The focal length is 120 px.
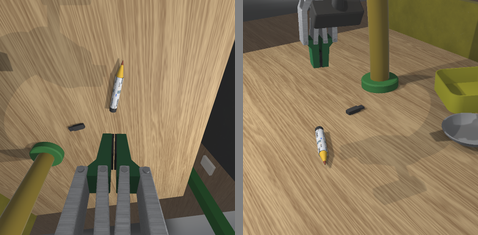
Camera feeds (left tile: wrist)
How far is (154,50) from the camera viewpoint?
220mm

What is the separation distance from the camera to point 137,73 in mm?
242

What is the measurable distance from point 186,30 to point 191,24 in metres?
0.01

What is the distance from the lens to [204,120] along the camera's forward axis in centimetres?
32.1

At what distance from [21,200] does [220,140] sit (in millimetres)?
868

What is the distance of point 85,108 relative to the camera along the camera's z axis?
0.924ft

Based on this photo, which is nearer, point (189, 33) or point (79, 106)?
point (189, 33)

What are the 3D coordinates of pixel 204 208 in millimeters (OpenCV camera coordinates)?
(1140, 1189, 1549)

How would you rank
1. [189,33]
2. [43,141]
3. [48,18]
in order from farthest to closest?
1. [43,141]
2. [189,33]
3. [48,18]

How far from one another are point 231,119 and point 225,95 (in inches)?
4.74

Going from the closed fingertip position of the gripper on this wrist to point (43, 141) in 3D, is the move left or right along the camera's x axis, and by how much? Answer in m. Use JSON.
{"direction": "left", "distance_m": 0.205}

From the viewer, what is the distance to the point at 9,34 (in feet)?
0.64

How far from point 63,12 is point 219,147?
88.9cm

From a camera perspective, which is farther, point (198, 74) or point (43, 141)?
point (43, 141)

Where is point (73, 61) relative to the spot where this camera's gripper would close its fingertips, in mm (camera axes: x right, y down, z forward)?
(-79, -131, 99)

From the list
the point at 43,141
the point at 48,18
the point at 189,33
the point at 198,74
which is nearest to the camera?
the point at 48,18

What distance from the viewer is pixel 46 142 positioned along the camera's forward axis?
0.33 meters

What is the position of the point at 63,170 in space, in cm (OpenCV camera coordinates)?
(-18.9, 18.6, 41.4)

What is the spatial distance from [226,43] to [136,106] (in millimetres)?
203

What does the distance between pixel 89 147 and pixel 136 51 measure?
11.00 inches

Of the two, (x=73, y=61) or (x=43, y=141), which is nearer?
(x=73, y=61)

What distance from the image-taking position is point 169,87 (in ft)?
0.86

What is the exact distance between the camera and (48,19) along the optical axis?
188mm

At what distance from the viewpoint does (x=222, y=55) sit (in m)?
0.23

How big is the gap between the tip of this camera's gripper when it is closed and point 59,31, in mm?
206

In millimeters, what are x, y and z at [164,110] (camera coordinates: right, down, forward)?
(118, -16, 297)
